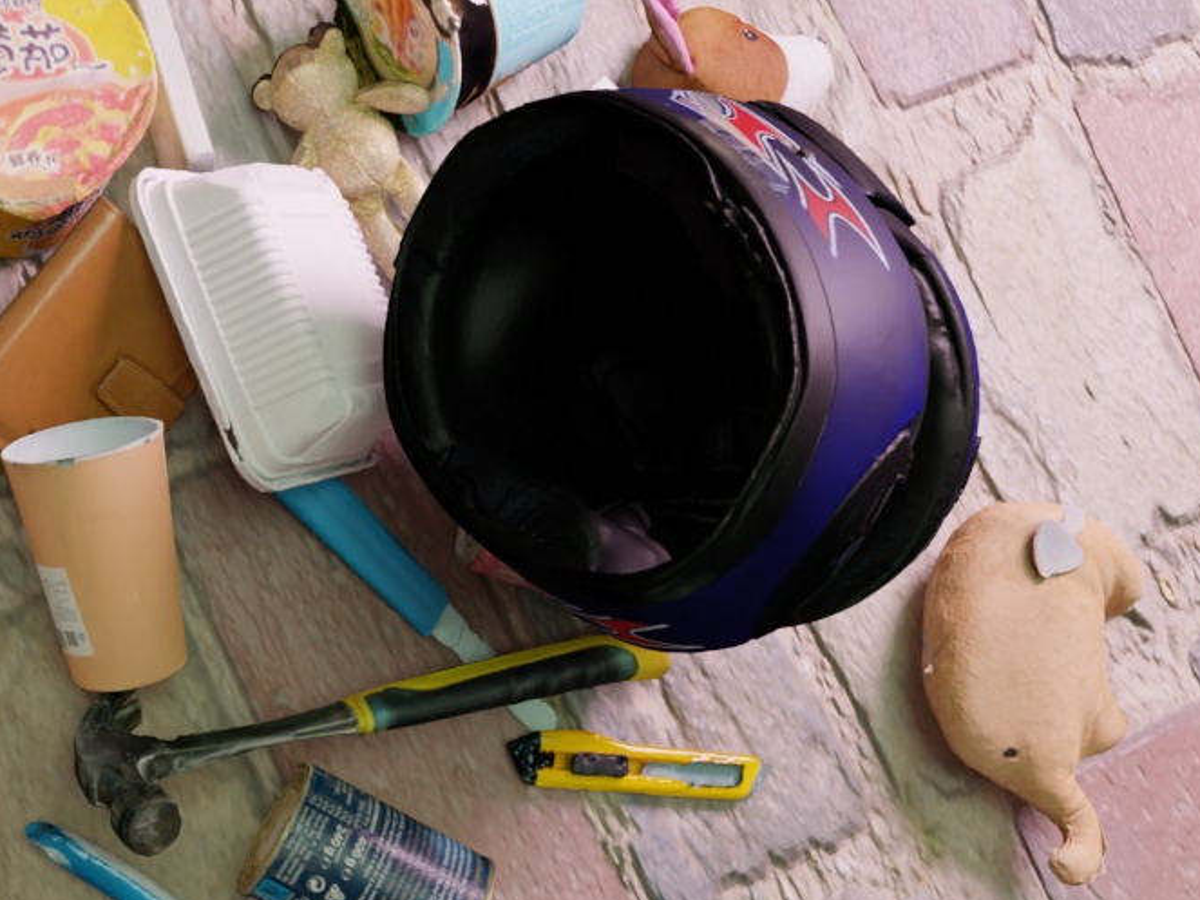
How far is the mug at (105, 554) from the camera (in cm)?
81.6
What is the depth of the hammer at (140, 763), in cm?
84.9
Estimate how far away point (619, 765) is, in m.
0.92
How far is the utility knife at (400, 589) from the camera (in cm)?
90.7
